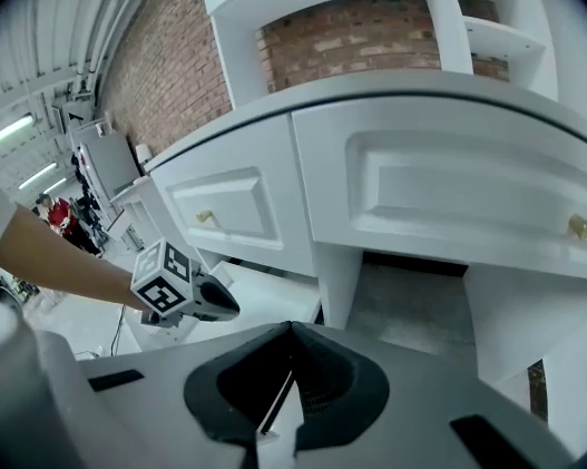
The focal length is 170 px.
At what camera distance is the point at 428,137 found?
0.10 meters

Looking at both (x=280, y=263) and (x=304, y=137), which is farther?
(x=280, y=263)

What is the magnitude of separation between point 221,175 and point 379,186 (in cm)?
20.4

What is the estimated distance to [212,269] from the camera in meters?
0.49

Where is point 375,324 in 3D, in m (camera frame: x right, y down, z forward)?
(0.242, 0.263, 0.426)

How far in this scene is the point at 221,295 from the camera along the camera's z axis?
30.8 centimetres

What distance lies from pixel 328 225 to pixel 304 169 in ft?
0.22

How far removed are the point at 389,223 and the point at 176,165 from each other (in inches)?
13.26

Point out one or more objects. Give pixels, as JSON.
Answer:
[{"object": "brick wall", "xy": [350, 39]}, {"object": "small brass knob", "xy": [578, 227]}, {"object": "desk", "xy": [472, 194]}]

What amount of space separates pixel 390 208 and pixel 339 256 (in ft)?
0.54

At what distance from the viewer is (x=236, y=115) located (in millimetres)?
154

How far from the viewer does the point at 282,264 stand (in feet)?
0.89

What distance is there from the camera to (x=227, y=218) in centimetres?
27.1

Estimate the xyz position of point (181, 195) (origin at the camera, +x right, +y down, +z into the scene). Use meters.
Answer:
(-0.229, -0.081, 0.304)

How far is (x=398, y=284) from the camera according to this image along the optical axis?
19.11 inches

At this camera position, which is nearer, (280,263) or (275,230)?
(275,230)

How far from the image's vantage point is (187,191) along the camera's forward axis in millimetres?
288

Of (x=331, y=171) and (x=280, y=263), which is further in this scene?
(x=280, y=263)
